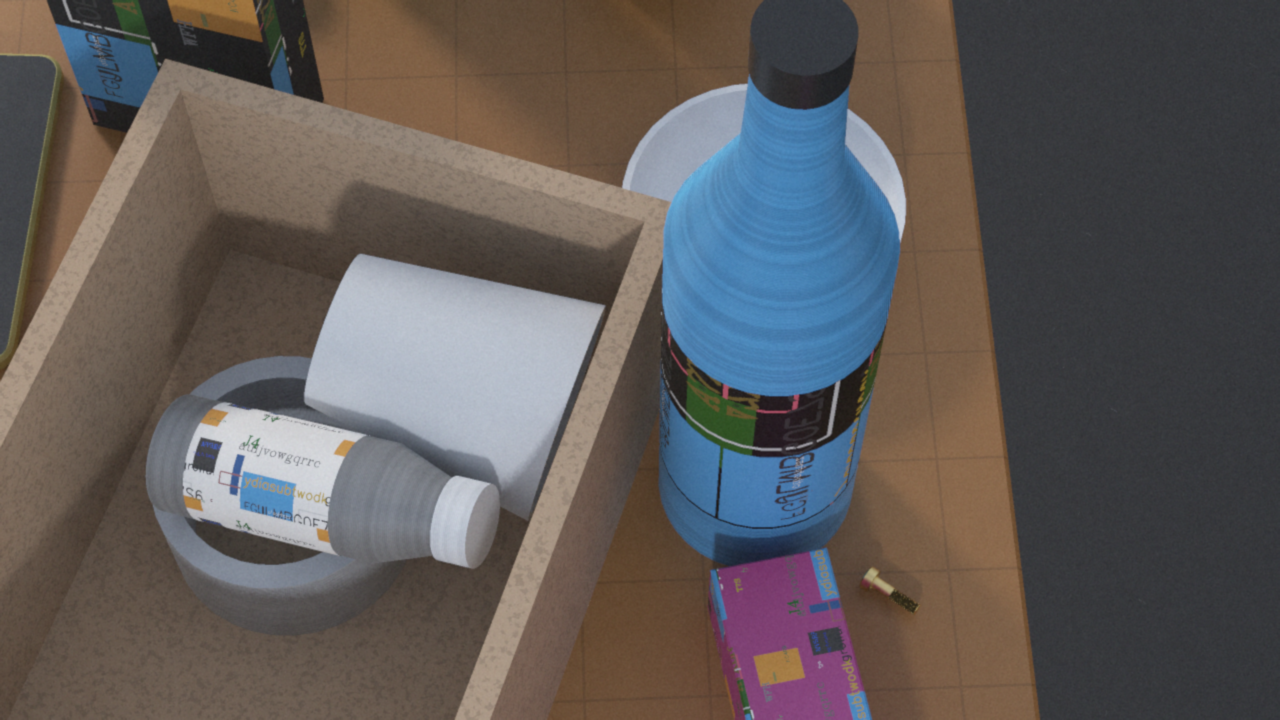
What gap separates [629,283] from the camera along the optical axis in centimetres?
81.8

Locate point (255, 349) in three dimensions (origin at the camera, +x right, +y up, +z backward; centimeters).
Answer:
(-15.4, 0.4, -93.7)

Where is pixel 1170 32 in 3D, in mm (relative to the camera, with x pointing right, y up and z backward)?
(479, 296, -2112)

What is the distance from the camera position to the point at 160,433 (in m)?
0.825

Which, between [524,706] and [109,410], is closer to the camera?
[524,706]

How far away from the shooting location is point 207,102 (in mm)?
857

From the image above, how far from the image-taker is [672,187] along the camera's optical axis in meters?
0.966

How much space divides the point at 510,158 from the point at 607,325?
77mm

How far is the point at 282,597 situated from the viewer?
847mm

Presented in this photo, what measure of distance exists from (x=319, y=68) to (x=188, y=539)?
247mm

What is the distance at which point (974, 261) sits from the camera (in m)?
0.960

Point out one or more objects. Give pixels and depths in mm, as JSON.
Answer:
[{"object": "cup", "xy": [455, 370], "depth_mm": 812}, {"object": "bolt", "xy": [887, 590], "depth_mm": 886}]

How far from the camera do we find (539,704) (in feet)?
2.757

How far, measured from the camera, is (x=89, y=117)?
99.2cm

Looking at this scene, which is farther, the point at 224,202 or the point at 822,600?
the point at 224,202

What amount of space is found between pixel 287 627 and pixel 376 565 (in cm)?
4.3

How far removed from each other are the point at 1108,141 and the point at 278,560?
131.5cm

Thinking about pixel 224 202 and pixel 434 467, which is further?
pixel 224 202
